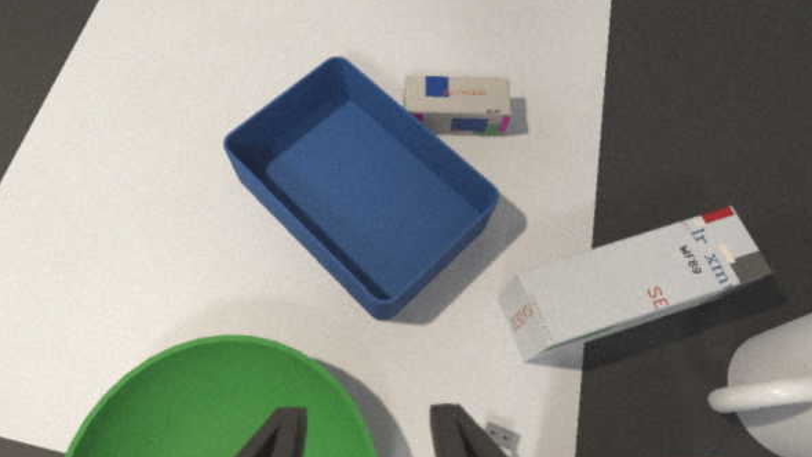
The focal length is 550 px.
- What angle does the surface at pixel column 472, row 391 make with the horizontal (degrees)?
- 0 degrees
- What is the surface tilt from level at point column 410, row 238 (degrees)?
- 0 degrees
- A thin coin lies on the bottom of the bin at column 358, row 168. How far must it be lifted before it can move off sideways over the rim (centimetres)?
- 3.4 centimeters
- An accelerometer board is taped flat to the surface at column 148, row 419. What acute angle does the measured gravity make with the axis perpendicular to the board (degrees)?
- 41 degrees
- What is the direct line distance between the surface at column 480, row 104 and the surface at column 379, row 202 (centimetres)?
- 8.1 centimeters
